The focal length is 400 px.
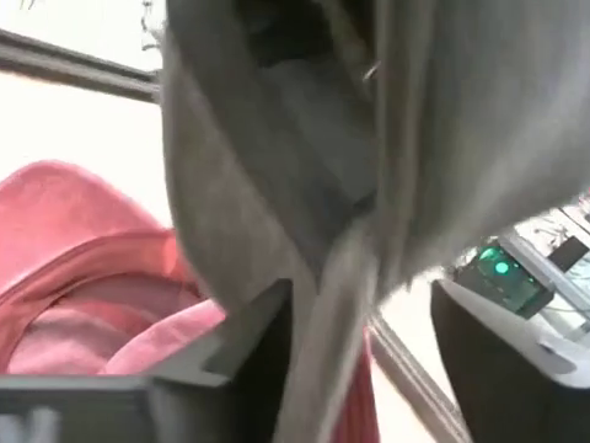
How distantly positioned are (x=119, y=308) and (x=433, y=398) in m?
0.31

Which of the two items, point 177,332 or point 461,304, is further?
point 177,332

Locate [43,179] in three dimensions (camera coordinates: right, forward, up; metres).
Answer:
(-0.179, 0.298, 0.030)

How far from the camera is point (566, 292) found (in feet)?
8.18

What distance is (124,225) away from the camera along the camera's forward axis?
28.2cm

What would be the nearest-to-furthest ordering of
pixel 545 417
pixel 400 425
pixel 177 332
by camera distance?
pixel 545 417 → pixel 177 332 → pixel 400 425

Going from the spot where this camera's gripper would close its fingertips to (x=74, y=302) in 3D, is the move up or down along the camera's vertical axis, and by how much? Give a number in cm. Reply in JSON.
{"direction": "down", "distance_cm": 3.7}

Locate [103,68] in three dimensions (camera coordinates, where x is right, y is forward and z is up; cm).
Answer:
(-25.6, 55.5, 20.6)

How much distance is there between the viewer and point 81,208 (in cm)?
29.2

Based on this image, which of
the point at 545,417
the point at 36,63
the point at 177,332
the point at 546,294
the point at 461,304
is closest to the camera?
the point at 545,417

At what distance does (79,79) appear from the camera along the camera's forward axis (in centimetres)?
52.3

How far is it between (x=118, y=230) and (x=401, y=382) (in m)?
0.31

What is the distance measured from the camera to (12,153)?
1.242 ft

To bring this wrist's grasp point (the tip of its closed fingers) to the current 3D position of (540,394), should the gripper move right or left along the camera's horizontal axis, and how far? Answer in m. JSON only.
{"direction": "right", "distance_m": 0.019}

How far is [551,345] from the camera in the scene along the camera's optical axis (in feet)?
0.21

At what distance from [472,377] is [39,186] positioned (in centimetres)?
31.4

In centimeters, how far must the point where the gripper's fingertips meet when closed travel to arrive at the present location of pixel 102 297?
24.2

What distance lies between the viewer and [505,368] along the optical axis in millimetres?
67

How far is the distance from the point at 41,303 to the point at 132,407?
0.29 meters

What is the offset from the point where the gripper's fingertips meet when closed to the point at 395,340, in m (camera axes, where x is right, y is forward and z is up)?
(0.094, 0.333, -0.114)

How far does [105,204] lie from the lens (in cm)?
28.8

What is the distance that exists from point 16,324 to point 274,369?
25.3 cm

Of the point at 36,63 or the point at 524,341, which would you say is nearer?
the point at 524,341

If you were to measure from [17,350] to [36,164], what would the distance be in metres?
0.13

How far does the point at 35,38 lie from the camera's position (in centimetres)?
51.1

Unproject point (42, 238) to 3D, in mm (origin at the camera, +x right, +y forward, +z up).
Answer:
(-176, 291, -12)
